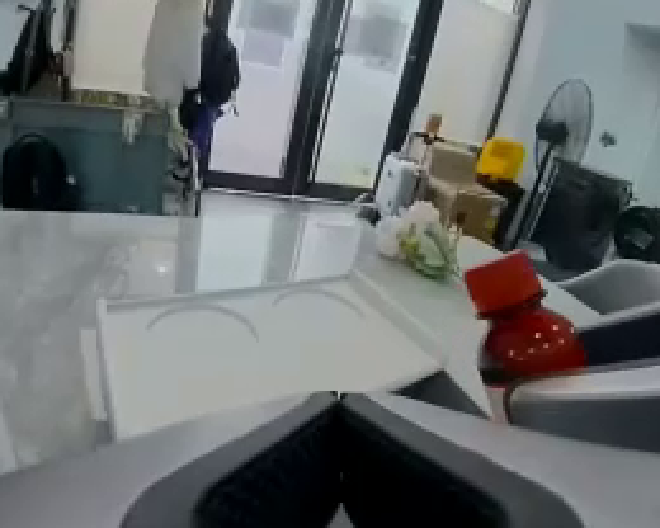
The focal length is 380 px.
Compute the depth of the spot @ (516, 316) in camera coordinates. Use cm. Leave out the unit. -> 15.8
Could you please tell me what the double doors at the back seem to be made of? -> Glass with dark frames, perhaps metal.
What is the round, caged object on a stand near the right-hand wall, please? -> An electric fan.
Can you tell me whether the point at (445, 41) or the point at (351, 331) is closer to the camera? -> point at (351, 331)
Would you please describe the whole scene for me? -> A gripper's dark jaws point towards a pale, shiny table holding a shallow white tray, with a red object with a cap-like top to the right. Beyond the table are glass doors, some boxes and a yellow item. Bags and hanging fabric are on the left, and a fan stands on the right.
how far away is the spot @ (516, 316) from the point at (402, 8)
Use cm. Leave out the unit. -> 312.4
